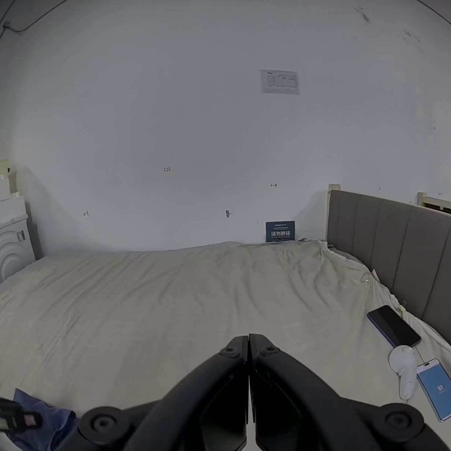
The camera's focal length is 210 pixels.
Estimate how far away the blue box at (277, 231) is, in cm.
130.5
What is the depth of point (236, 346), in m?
0.092
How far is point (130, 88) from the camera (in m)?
0.885
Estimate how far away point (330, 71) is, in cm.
94.1
